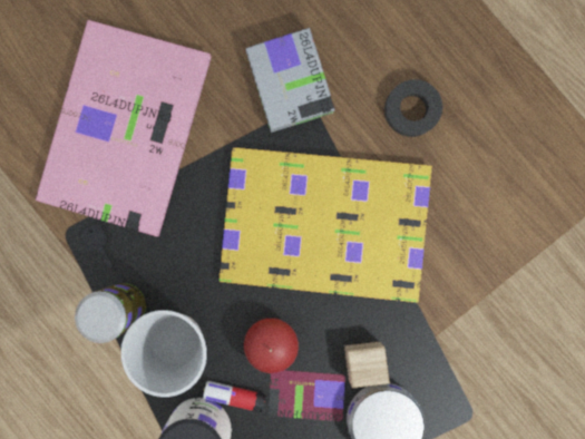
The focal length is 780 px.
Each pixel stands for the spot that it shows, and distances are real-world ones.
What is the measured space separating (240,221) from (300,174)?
0.088 m

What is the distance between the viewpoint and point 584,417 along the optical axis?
1.747m

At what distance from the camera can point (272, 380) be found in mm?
918

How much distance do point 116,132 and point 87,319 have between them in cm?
24.0

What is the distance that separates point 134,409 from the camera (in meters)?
1.726

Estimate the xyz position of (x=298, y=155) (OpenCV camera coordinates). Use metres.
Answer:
(0.006, -0.074, 0.910)

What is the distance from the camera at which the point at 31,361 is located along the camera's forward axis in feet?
5.650

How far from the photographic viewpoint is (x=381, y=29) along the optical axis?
0.929m

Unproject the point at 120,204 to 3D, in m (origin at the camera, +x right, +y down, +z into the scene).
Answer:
(-0.202, -0.018, 0.905)

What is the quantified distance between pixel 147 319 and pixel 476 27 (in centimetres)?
50.4

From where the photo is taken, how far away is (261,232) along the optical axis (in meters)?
0.907

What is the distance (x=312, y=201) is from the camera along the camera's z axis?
0.909 metres

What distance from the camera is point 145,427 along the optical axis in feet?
5.661

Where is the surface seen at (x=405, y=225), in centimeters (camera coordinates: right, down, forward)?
(12.8, 0.7, 91.1)

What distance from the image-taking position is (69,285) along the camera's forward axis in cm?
172.7
